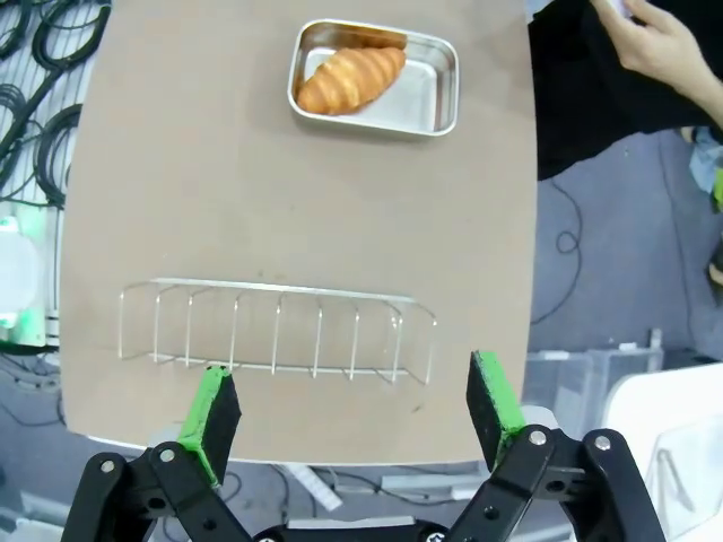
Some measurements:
Tell me the distance from the viewpoint to the surface at (619, 410).
Answer:
Maybe 53.8 cm.
I'd like the distance from the camera to the surface at (26, 120).
Answer:
About 49.2 cm from the camera.
Estimate the true distance between the surface at (649, 481) and the surface at (619, 410).
Answer:
20.1 cm
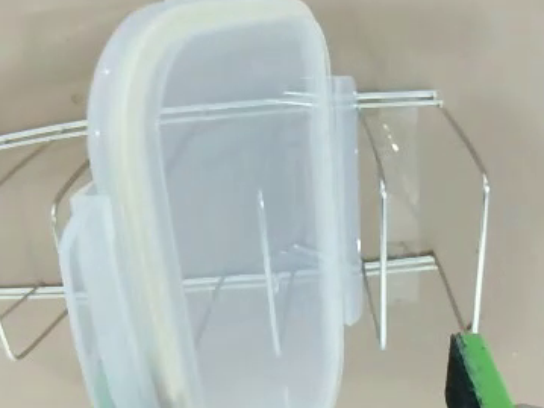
Tell me the distance from the viewpoint to the surface at (479, 15).
Answer:
Maybe 23.7 cm.
I'd like the distance from the camera to the surface at (55, 301).
Answer:
About 30.9 cm from the camera.
Estimate the true distance between the surface at (452, 149) and the surface at (18, 116).
Answer:
22.6 cm
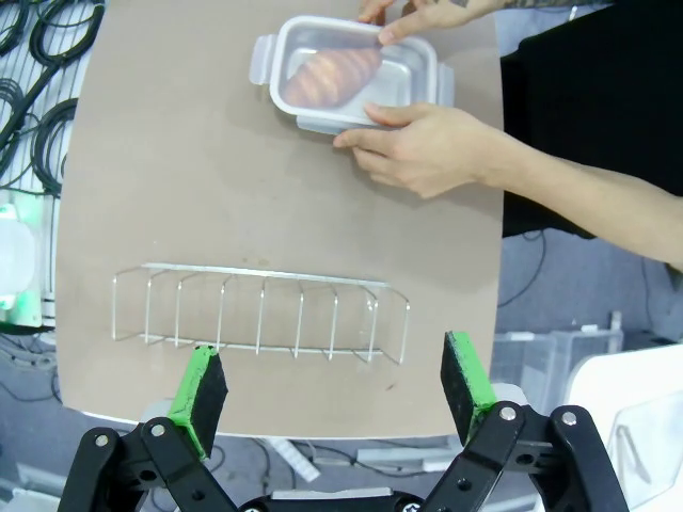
Tell me the distance from the viewpoint to the surface at (219, 272).
Answer:
Maybe 44.8 cm.
I'd like the distance from the camera to the surface at (589, 331).
Answer:
About 155.2 cm from the camera.
Estimate the true distance between the surface at (401, 368) and the surface at (351, 197).
Answer:
22.6 cm
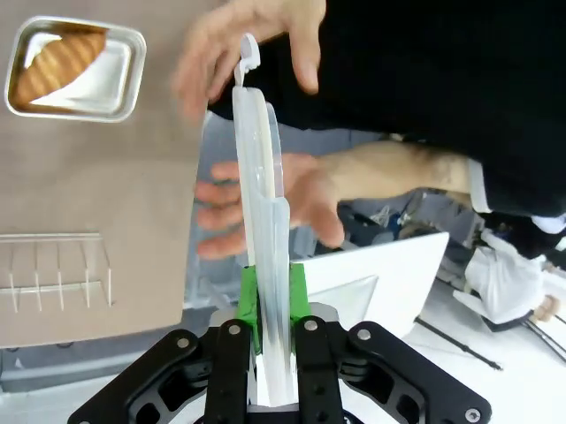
Tell me the distance from the viewpoint to the surface at (522, 391).
Answer:
Maybe 220.6 cm.
I'd like the distance from the camera to the surface at (493, 324).
Answer:
About 367.8 cm from the camera.
Estimate the true distance between the surface at (140, 170) and the surface at (195, 150).
Answer:
9.7 cm
